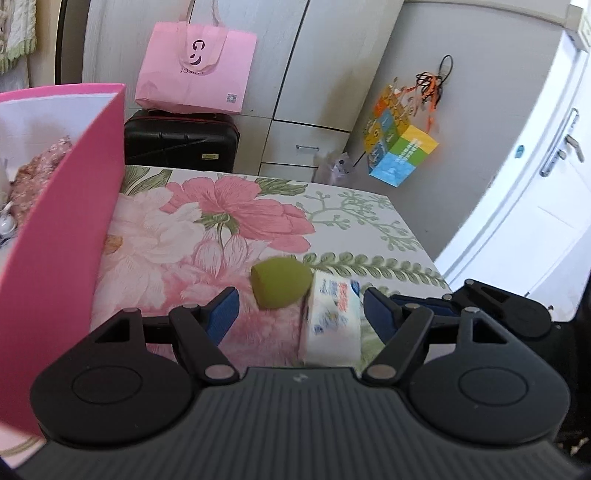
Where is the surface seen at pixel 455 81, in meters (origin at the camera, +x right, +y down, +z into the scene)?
(0.440, -0.408, 0.596)

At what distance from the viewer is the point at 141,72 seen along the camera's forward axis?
57.9 centimetres

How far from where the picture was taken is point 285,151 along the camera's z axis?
42.25 inches

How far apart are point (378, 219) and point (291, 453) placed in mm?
356

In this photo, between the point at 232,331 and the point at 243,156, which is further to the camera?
the point at 243,156

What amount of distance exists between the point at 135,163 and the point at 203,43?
1.274ft

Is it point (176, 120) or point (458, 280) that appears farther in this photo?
point (458, 280)

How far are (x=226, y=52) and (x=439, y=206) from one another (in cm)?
72.3

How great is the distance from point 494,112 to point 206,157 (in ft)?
2.51

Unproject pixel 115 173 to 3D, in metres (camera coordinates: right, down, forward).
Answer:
(-0.181, -0.054, 0.227)

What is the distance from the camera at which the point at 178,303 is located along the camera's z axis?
7.51 inches

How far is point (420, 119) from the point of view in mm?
674

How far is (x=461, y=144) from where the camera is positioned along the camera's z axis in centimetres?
59.4

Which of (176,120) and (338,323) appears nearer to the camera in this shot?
(338,323)

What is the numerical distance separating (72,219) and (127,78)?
2.706 feet

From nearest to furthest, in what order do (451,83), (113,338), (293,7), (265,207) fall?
(113,338) < (265,207) < (451,83) < (293,7)

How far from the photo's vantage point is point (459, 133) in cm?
59.9

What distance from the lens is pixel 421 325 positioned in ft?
0.27

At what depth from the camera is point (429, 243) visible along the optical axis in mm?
700

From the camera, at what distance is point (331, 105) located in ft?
3.22

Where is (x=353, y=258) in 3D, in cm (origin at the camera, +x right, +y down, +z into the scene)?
(6.0, 3.3, 29.1)

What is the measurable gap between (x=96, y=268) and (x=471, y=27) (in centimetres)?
95.3

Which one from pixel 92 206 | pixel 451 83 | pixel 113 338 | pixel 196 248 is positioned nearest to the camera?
pixel 113 338
